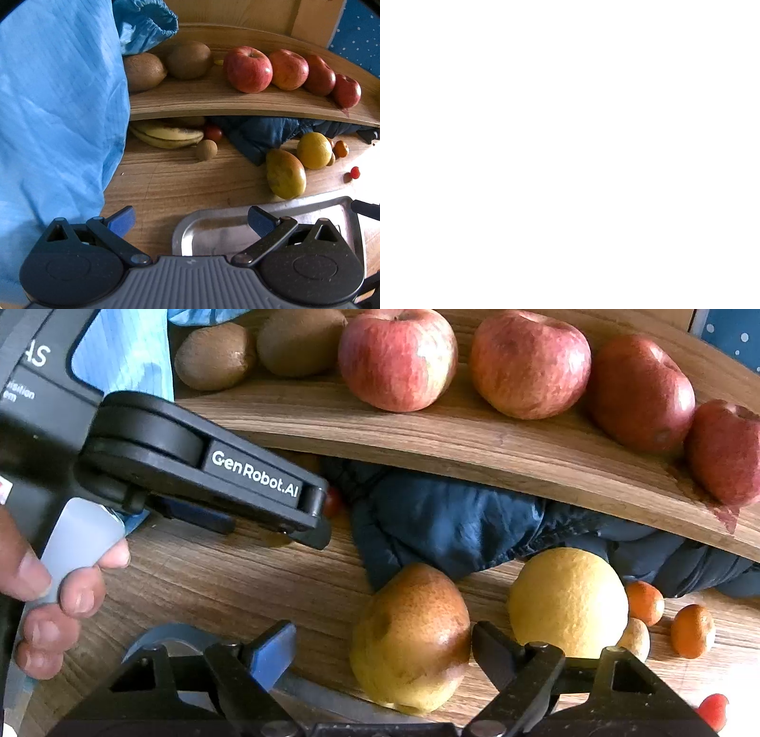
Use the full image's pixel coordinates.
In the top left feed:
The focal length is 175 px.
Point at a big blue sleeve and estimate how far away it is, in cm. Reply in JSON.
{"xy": [59, 107], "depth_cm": 11.8}
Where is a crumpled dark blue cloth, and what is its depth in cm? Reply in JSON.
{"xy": [261, 135], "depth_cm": 22.8}
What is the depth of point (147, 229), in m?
0.19
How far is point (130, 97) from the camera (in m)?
0.20
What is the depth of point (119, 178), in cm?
22.1
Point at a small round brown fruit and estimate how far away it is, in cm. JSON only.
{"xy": [206, 150], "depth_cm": 22.5}
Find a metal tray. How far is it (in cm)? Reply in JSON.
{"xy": [214, 228], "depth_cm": 19.2}
